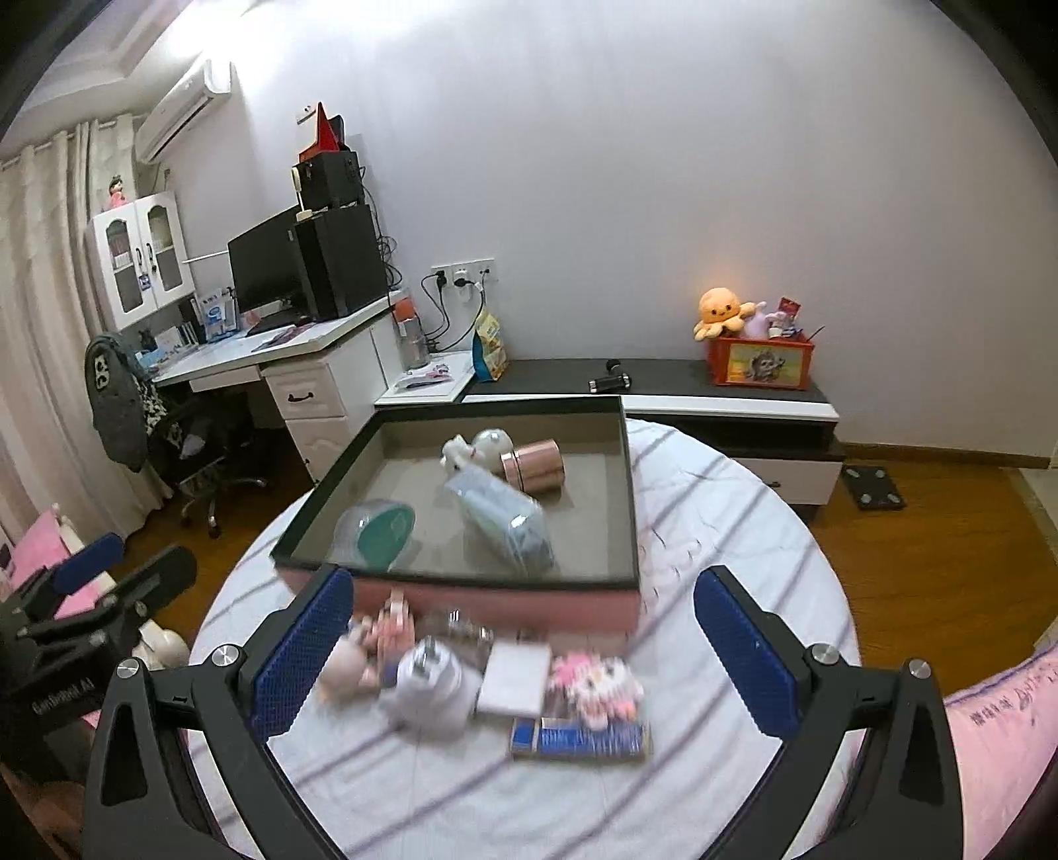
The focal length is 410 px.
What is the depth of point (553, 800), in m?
0.163
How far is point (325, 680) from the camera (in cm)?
21.3
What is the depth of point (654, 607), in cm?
26.3
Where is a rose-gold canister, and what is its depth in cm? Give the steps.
Location: (534, 470)
Edges: (527, 444), (539, 492)
Apparent span = sqrt((539 - 527)^2 + (492 - 444)^2) = 49 px
Real span: about 4.3 cm
Depth = focal length * real span / apparent span = 410 * 4.3 / 49 = 36.0 cm
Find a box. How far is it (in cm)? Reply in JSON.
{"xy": [589, 593], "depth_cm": 23.0}
